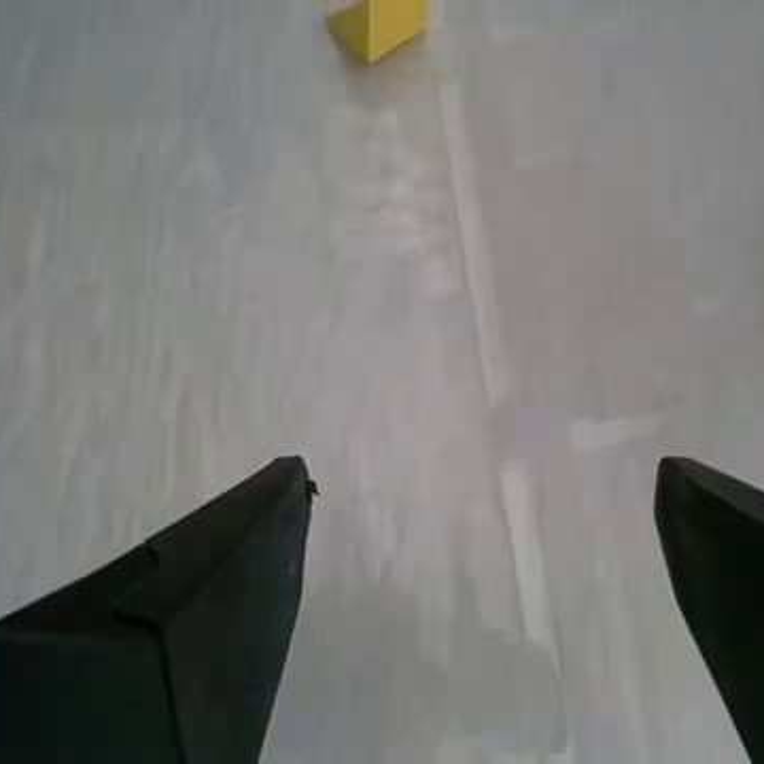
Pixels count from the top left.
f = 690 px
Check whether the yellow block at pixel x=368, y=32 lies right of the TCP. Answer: no
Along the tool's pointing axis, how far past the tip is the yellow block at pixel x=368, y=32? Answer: 19.4 cm from the fingertips.
